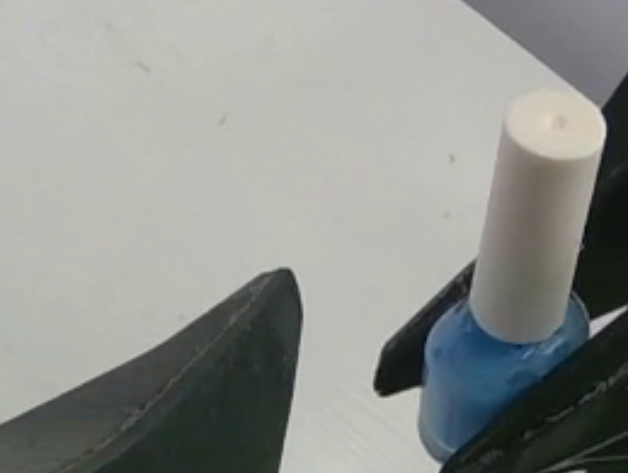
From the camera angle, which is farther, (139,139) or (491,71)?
(491,71)

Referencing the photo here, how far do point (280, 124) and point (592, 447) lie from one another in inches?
21.43

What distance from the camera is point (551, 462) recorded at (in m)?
0.175

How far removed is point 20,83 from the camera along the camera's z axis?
65.8 cm

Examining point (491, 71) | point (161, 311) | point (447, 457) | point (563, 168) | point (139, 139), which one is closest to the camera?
point (563, 168)

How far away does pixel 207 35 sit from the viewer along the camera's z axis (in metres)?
0.730

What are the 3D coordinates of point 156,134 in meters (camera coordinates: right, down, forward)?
(-0.103, -0.069, 0.665)

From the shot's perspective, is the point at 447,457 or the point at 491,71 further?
the point at 491,71

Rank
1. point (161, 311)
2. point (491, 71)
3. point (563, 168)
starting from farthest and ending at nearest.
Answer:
point (491, 71) > point (161, 311) > point (563, 168)

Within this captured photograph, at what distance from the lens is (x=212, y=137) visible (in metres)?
0.677

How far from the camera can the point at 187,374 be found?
0.106 metres

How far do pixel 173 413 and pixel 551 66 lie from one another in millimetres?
843

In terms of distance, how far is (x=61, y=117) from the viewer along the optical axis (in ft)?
2.136

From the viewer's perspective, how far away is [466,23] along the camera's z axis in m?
0.828

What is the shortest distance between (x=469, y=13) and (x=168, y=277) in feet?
1.282

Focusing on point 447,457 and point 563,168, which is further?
point 447,457

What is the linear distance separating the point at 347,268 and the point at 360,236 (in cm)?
2.8

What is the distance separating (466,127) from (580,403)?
60.4 centimetres

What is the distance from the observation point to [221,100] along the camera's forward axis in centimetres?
69.7

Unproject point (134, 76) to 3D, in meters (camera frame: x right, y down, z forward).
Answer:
(-0.122, -0.112, 0.688)

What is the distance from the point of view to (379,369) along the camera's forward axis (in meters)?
0.198

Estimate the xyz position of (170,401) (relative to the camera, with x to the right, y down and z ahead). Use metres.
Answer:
(-0.014, 0.016, 0.099)

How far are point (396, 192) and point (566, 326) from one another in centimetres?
53.1
